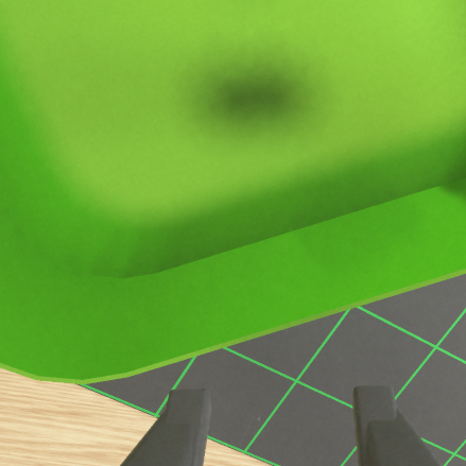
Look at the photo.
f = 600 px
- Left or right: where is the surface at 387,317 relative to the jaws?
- right
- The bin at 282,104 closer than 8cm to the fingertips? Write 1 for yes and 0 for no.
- 0
